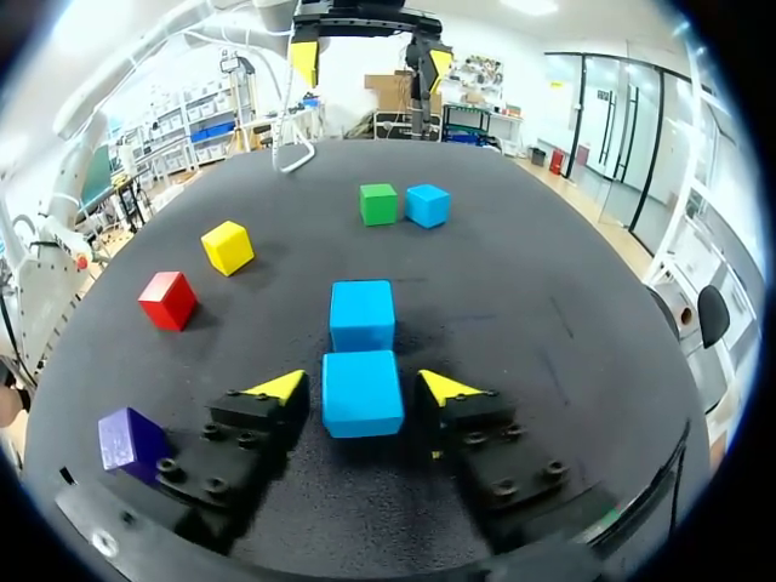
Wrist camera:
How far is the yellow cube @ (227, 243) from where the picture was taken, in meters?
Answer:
0.172
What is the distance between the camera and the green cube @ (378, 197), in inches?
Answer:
8.7
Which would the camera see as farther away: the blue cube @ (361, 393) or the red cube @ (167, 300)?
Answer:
red cube
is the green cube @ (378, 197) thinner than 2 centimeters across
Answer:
no
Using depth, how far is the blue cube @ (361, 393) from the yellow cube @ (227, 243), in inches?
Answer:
6.0
